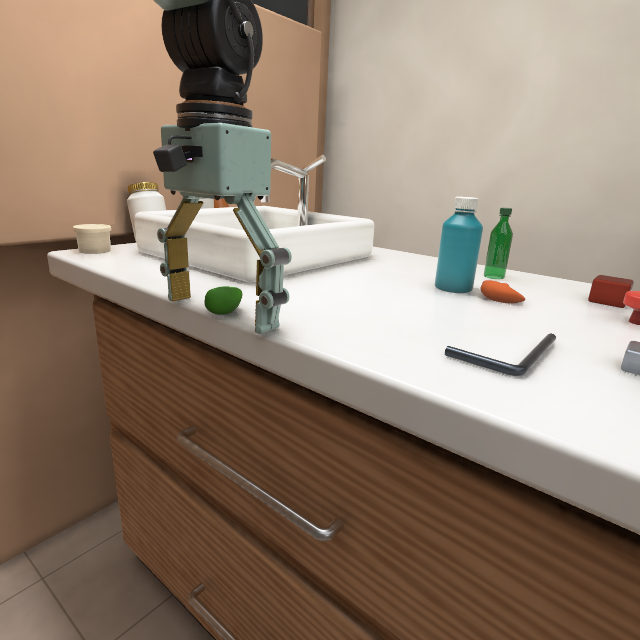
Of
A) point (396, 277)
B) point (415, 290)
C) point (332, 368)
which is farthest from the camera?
point (396, 277)

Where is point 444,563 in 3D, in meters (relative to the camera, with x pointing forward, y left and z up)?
(0.504, -0.143, -0.281)

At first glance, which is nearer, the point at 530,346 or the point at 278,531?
the point at 530,346

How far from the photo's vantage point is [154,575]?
119.3 centimetres

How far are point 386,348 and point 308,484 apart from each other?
24.9cm

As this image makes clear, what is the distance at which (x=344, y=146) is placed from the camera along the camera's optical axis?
175.3 cm

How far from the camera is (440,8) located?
55.48 inches

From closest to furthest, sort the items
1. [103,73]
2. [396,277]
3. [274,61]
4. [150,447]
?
[396,277], [150,447], [103,73], [274,61]

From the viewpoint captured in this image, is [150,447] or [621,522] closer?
[621,522]

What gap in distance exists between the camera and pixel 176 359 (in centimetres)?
78.1

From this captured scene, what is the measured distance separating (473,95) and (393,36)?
378 mm

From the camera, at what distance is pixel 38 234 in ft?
3.259

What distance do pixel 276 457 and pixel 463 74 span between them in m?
1.358

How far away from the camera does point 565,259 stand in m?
1.346

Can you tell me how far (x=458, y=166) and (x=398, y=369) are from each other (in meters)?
1.236

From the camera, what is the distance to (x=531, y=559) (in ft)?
1.422

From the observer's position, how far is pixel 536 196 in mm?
1358

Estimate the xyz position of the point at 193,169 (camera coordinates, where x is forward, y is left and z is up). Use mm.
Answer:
(516, 149, 178)

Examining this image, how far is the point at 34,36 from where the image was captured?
0.900 metres

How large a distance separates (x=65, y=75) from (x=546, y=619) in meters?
1.261

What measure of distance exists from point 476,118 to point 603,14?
1.274 ft

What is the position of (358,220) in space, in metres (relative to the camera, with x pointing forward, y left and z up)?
(0.988, -0.087, 0.225)

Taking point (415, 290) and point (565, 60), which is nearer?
point (415, 290)
